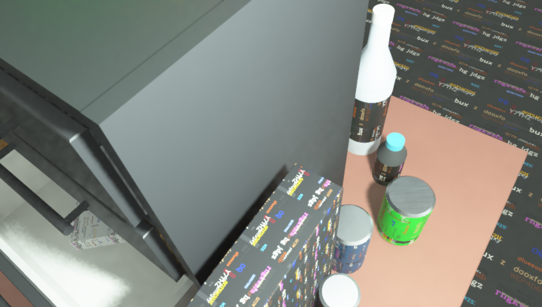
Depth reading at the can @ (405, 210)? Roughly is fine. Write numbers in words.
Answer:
sixty centimetres
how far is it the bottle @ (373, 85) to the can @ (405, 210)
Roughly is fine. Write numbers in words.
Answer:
twenty centimetres
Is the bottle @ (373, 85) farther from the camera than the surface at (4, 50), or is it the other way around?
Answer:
the bottle @ (373, 85)
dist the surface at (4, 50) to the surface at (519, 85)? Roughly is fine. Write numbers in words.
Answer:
two hundred forty-one centimetres
